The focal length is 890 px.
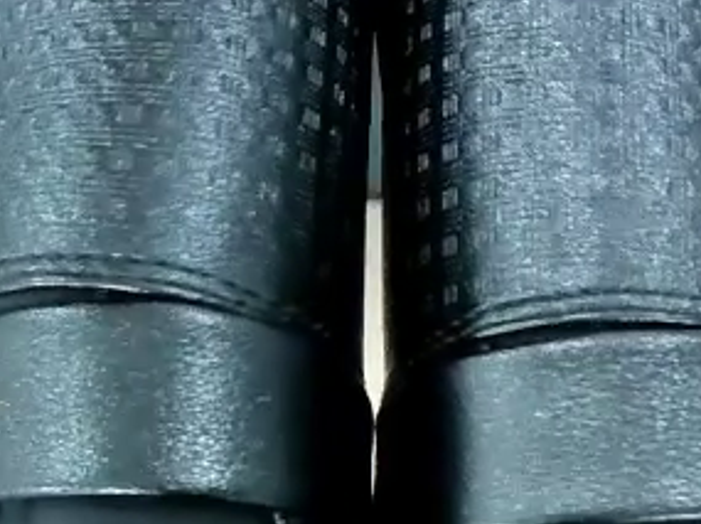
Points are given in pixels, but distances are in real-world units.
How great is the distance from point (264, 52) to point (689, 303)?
0.065 meters

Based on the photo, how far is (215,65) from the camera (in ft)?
0.383

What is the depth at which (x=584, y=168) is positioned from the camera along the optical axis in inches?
4.43

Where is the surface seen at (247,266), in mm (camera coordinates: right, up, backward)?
(-13, -1, -115)

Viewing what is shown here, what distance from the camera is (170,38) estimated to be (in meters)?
0.115

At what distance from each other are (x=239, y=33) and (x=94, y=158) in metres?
0.026

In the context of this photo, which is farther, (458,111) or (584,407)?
(458,111)

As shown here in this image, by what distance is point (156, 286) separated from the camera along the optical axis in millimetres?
108

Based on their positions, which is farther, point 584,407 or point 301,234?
point 301,234

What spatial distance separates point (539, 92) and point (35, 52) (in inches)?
2.65

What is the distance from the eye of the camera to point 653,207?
11.0 cm

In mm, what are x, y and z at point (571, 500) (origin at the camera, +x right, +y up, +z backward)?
(26, -27, -98)

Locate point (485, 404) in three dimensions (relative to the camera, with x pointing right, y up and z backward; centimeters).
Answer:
(1.6, -1.7, -10.6)

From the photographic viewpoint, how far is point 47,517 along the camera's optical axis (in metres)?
0.100

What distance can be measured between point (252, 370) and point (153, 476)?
0.018 m

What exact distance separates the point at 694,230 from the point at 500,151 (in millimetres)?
28

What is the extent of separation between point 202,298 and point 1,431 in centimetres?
3.0

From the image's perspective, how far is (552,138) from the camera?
0.376 ft

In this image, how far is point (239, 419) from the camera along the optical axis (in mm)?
106

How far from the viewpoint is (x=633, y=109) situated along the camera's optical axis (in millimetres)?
112
